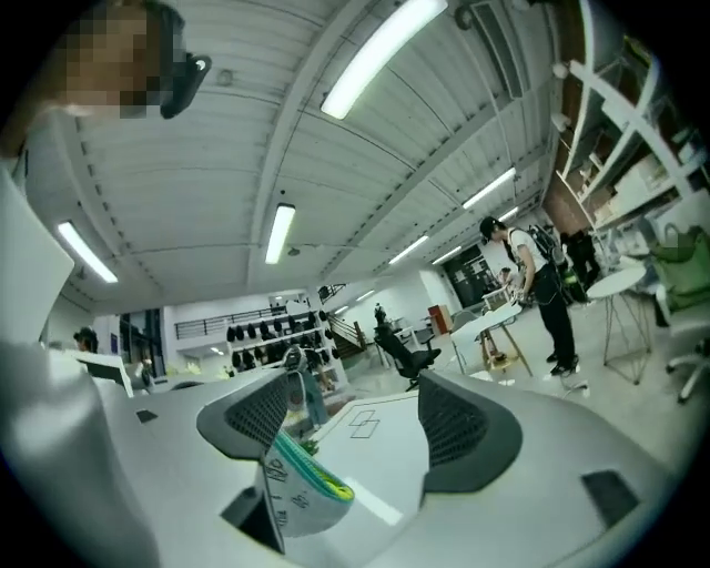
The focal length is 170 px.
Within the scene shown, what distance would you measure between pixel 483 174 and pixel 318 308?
4607 mm

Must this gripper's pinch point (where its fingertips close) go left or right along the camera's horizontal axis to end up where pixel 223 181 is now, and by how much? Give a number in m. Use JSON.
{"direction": "left", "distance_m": 1.313}

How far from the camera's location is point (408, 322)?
169.68 inches

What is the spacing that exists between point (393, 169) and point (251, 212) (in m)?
1.961

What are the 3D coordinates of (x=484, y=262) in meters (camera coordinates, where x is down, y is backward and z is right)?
(-0.710, -3.753, 3.573)

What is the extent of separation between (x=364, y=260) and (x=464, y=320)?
2.874 m

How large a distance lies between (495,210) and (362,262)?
4.081 metres

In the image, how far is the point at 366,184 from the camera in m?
2.101

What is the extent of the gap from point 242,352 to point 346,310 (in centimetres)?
324.5

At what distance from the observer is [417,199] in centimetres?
269.8

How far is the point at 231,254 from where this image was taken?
2.385 meters

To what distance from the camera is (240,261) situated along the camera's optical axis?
2.636 meters

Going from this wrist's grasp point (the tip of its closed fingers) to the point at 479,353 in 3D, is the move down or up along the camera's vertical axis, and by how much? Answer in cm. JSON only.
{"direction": "down", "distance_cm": 97.0}

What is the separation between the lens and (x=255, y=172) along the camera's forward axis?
140.2 centimetres

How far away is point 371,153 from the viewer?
164.4cm

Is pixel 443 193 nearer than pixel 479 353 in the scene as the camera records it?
No

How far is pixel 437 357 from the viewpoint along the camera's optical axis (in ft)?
9.455

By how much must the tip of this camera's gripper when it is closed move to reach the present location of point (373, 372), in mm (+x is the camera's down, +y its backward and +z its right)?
(1867, -3496, 531)

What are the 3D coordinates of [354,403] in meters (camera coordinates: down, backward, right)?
(0.508, -0.659, 0.017)

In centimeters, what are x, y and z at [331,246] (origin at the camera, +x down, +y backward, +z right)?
(-81.6, -317.4, -37.7)

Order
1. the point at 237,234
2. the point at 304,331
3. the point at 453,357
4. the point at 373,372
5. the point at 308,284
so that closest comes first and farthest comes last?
the point at 237,234, the point at 453,357, the point at 304,331, the point at 373,372, the point at 308,284

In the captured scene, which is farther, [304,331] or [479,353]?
[304,331]

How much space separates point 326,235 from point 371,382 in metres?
2.926

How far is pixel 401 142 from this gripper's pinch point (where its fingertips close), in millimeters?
2386

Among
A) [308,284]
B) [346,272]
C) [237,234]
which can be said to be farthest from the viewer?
[346,272]

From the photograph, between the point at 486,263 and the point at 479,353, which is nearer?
the point at 479,353

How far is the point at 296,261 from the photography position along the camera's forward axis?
11.052 ft
